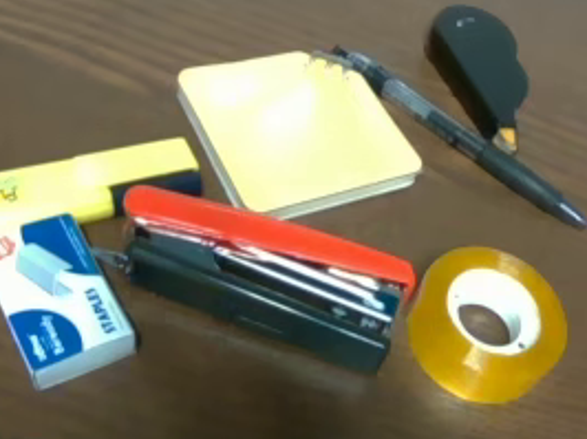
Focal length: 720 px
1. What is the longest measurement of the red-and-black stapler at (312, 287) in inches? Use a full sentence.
In real life, the red-and-black stapler at (312, 287) is about 3.7 inches long.
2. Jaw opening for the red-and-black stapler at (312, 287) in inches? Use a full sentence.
The red-and-black stapler at (312, 287) is approximately 1.5 inches in width.
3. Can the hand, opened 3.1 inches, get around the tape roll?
Yes
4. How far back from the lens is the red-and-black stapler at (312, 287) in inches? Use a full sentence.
The z-distance from the camera to the red-and-black stapler at (312, 287) is 9.6 inches.
